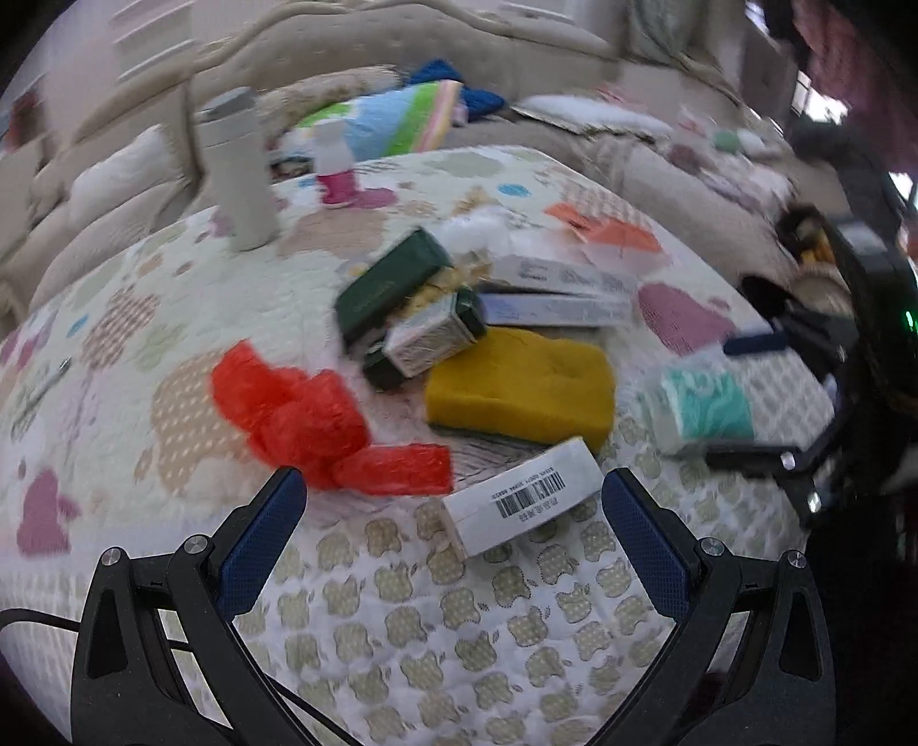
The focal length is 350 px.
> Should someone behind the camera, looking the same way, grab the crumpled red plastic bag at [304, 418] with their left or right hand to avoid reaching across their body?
Left.
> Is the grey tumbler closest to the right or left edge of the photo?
Left.
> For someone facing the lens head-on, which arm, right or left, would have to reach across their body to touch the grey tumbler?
Left.
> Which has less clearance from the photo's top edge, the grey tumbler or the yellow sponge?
The grey tumbler.
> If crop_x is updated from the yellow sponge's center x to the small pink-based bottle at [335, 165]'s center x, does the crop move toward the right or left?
Left.
